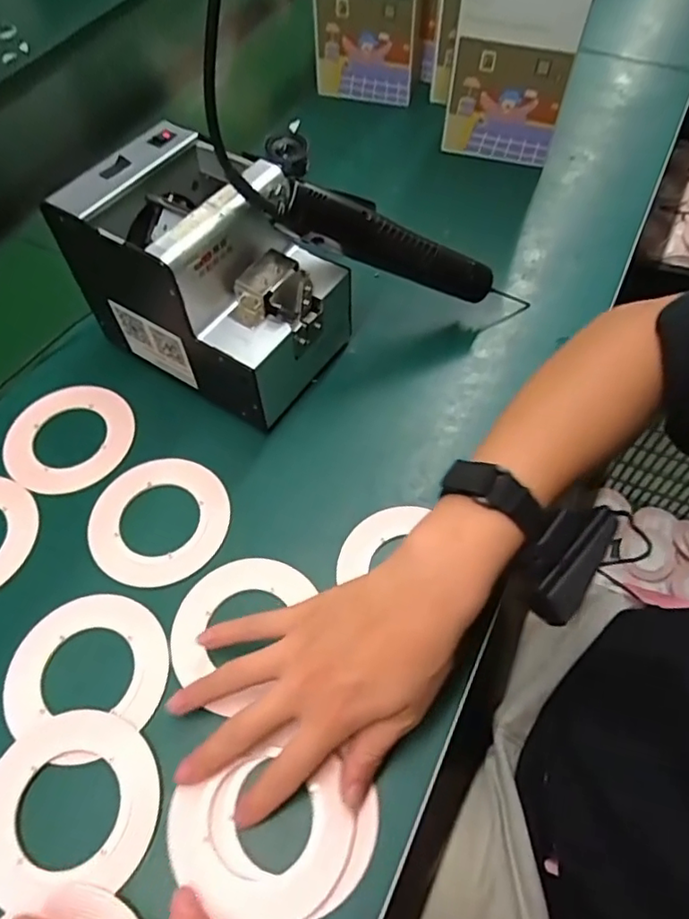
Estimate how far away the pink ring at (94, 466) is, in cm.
47.2
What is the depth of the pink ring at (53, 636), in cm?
37.7
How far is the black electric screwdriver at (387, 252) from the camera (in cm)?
47.0
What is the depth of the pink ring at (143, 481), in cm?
43.2
